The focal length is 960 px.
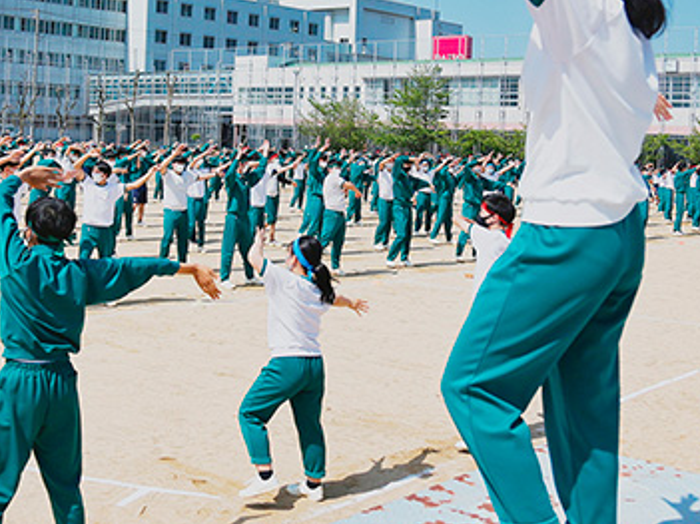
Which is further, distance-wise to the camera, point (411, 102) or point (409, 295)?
point (411, 102)

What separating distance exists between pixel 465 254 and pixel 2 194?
17.5 metres

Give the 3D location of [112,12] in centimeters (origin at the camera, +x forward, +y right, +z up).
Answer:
(7050, -1790, 1880)

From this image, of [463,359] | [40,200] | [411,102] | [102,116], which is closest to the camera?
[463,359]

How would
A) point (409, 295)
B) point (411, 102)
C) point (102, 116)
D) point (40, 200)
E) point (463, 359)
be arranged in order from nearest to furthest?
point (463, 359) → point (40, 200) → point (409, 295) → point (411, 102) → point (102, 116)

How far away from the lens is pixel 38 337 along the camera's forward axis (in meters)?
4.41

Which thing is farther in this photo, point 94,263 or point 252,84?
point 252,84

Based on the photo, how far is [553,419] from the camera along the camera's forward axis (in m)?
2.98

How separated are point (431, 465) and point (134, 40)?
224ft

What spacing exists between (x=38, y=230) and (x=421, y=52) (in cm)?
5234

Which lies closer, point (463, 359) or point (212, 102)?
point (463, 359)

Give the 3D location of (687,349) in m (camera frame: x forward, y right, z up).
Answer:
(12.12, 4.03, -1.03)

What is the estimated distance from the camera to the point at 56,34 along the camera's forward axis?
67.2m

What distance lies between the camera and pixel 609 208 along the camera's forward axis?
262 cm

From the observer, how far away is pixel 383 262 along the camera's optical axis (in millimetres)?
19525

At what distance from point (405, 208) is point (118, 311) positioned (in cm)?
718

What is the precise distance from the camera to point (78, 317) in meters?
4.48

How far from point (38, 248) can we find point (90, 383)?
15.0 feet

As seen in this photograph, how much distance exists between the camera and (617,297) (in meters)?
2.85

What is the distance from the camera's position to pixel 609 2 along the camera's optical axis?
101 inches

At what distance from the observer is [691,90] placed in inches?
1877

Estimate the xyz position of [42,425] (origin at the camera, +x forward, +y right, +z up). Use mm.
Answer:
(4470, -1440, -765)

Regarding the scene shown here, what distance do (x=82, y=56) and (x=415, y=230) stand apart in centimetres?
5055
